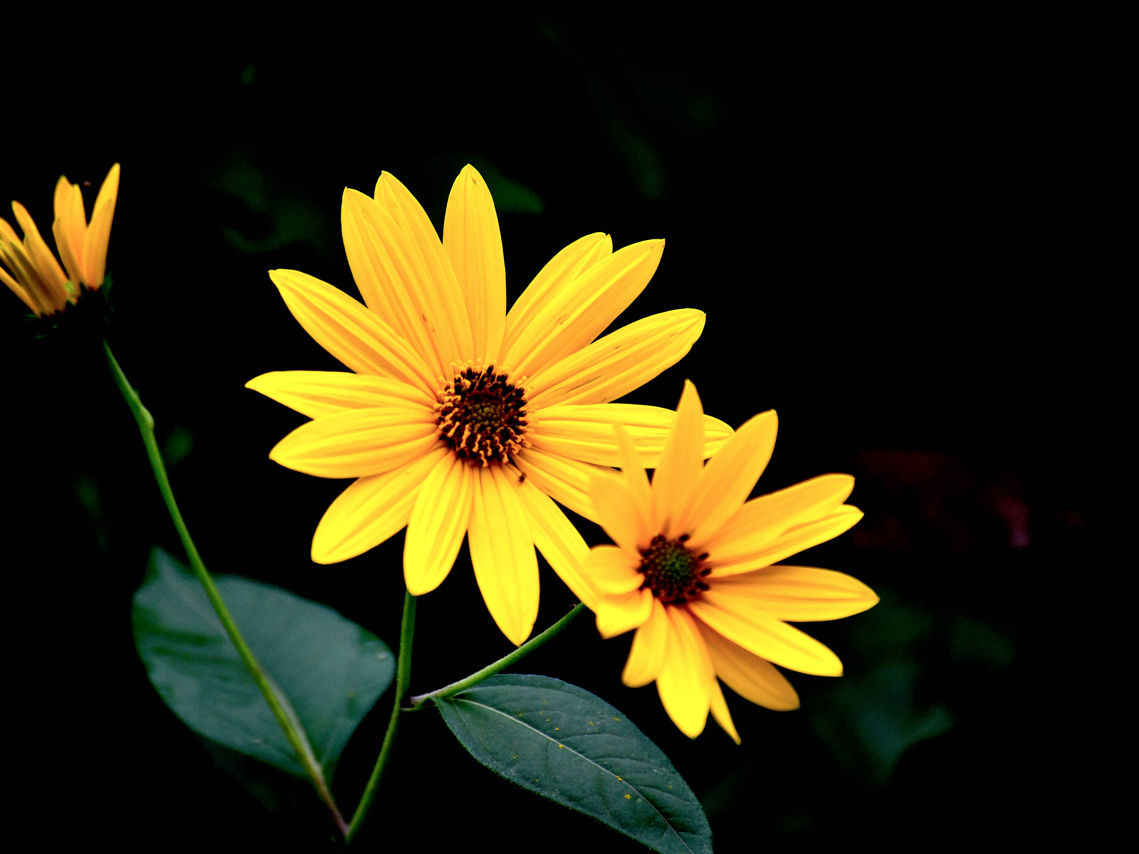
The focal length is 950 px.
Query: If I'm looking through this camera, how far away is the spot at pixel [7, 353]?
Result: 20.1 cm or so.
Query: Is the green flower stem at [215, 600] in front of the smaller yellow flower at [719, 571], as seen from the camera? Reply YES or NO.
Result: NO.
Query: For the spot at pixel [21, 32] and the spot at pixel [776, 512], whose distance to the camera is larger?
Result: the spot at pixel [21, 32]
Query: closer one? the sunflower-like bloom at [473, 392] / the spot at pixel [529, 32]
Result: The sunflower-like bloom at [473, 392], by the look of it.
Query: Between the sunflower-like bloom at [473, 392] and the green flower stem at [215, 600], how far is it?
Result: I get 5.5 cm.
